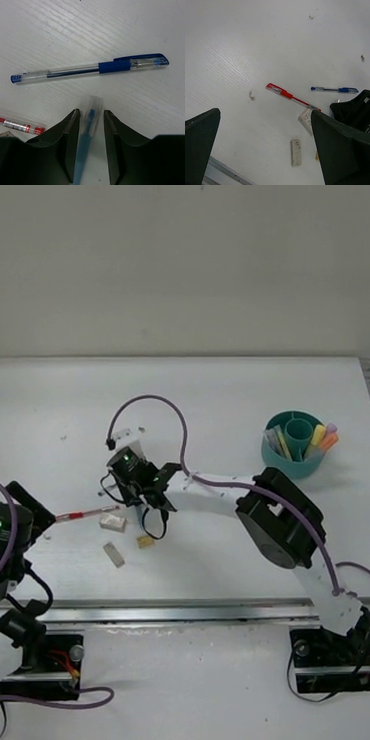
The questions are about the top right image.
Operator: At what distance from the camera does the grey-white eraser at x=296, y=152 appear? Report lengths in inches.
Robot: Approximately 12.9 in
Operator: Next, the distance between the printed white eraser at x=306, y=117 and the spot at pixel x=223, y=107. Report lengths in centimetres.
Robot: Approximately 18.3 cm
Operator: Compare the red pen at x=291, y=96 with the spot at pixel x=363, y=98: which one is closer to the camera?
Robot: The spot at pixel x=363, y=98
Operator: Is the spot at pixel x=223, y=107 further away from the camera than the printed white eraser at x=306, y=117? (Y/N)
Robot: N
